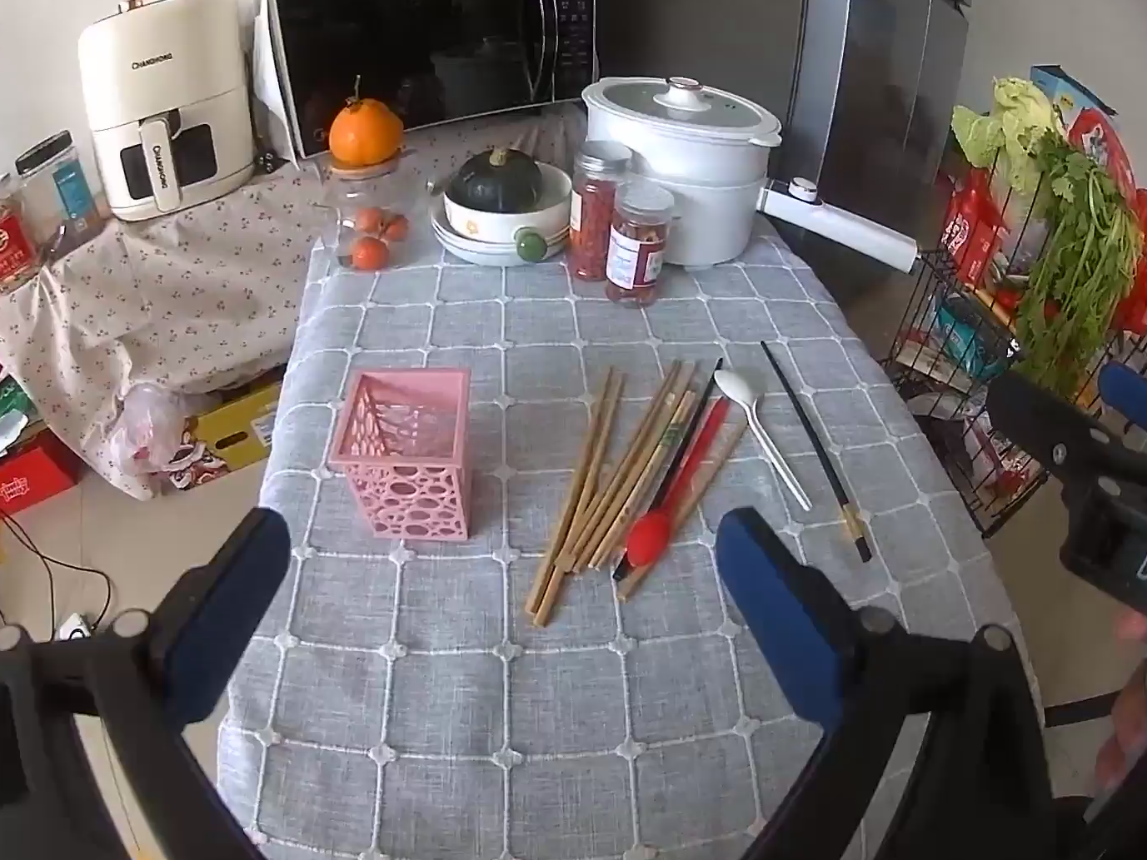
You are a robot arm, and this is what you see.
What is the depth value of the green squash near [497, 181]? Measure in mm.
In this image, the depth of the green squash near [497, 181] is roughly 524 mm.

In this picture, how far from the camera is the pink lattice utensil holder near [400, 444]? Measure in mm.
The camera sees the pink lattice utensil holder near [400, 444] at a depth of 362 mm.

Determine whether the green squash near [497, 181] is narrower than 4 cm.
No

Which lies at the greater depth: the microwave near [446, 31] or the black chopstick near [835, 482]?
For the microwave near [446, 31] versus the black chopstick near [835, 482], the deeper object is the microwave.

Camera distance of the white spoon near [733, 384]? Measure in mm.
From where the picture was taken, the white spoon near [733, 384] is about 415 mm away.

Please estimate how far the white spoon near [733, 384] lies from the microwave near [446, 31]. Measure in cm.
From the white spoon near [733, 384] to the microwave near [446, 31] it is 52.6 cm.

